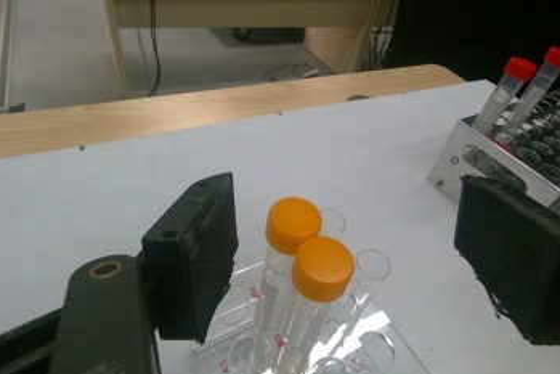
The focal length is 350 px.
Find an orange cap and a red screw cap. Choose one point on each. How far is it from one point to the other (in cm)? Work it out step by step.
Orange cap: pixel (321, 273), depth ≈ 11.5 cm
Red screw cap: pixel (520, 68), depth ≈ 27.4 cm
Gap across the image ≈ 20.5 cm
Depth gap = 27.4 − 11.5 = 15.9 cm
Total distance = √(gap across the image² + depth gap²) = √(20.5² + 15.9²) = 25.9 cm
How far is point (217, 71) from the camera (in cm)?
187.1
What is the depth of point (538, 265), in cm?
7.4
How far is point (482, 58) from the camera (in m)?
1.201
